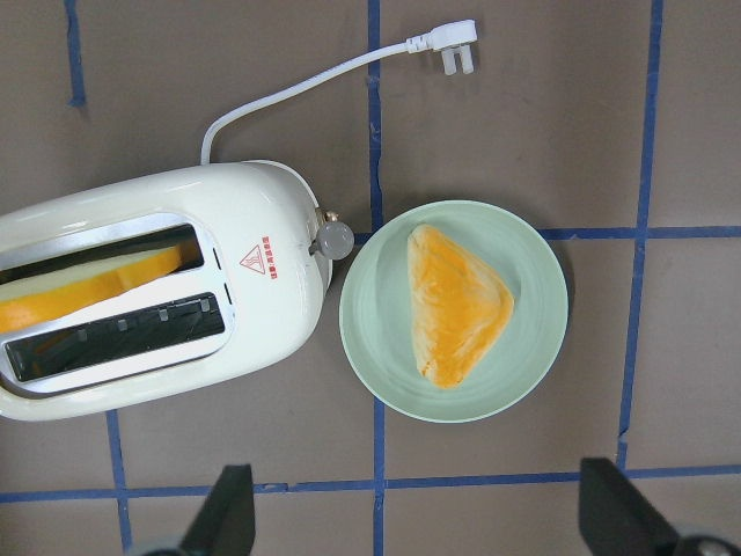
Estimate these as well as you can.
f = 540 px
**Question:** How wide is the round silver knob at (336, 239), for grasping purposes? Tell me briefly.
**Answer:** Best guess: 2.4 cm.

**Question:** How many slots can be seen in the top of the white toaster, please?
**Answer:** Two slots

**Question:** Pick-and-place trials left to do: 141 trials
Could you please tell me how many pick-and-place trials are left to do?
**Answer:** 141 trials

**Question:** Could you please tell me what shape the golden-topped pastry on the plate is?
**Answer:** The pastry is roughly triangular with rounded corners.

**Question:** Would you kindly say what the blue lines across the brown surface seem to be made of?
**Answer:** They seem to be made of strips of adhesive tape.

**Question:** Depth to the round silver knob at (336, 239), please. Answer in a sentence.
**Answer:** That's 32.9 cm.

